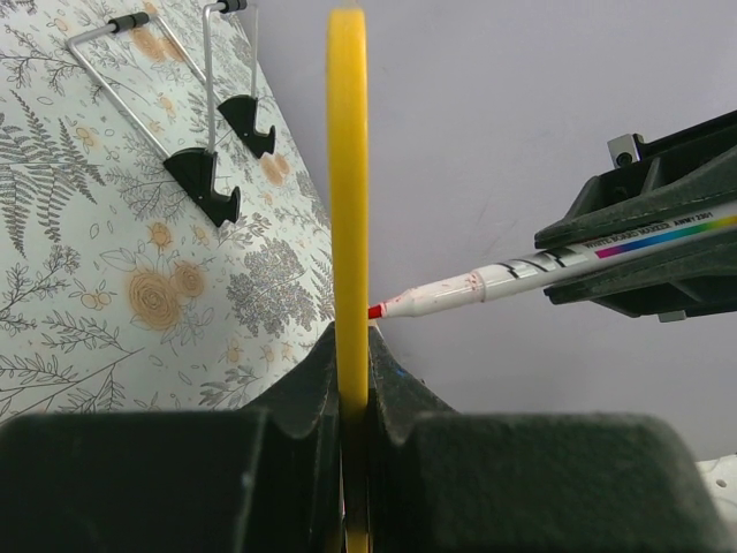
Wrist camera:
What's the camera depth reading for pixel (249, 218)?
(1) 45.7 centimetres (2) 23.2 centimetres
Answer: (1) 45.7 centimetres
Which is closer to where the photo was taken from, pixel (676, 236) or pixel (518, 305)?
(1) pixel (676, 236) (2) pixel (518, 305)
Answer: (1) pixel (676, 236)
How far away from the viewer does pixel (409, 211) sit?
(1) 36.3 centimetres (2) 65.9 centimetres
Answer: (2) 65.9 centimetres
